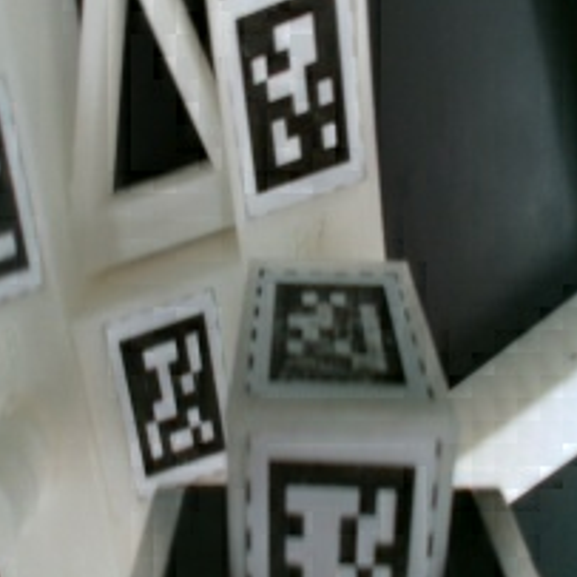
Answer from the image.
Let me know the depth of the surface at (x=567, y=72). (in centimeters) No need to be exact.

18

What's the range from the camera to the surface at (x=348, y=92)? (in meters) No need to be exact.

0.12

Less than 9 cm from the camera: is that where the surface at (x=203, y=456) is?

No.

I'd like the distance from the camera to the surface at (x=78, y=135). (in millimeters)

132

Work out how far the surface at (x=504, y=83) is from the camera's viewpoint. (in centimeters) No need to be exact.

18

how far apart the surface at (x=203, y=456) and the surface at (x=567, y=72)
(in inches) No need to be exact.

7

